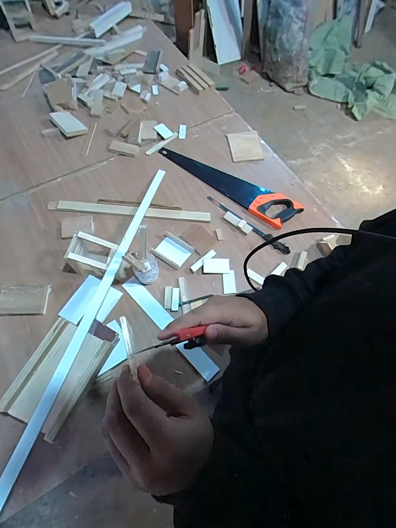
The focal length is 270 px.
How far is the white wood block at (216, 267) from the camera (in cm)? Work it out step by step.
Opposite edges: (202, 266), (229, 266)
Real span ~ 7.8 cm
Span in pixels = 229 - 202 = 27 px
Distance from the camera = focal length * real span / span in pixels = 270 * 7.8 / 27 = 78.0 cm
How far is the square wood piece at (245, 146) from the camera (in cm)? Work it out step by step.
Opposite edges: (229, 148), (261, 144)
Real span ~ 11.8 cm
Span in pixels = sqrt((261 - 229)**2 + (148 - 144)**2) = 32 px
Distance from the camera = focal length * real span / span in pixels = 270 * 11.8 / 32 = 99.6 cm
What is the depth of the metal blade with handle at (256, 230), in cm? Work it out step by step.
Opposite edges: (210, 196), (289, 254)
Real span ~ 30.7 cm
Span in pixels = sqrt((289 - 210)**2 + (254 - 196)**2) = 98 px
Distance from the camera = focal length * real span / span in pixels = 270 * 30.7 / 98 = 84.6 cm
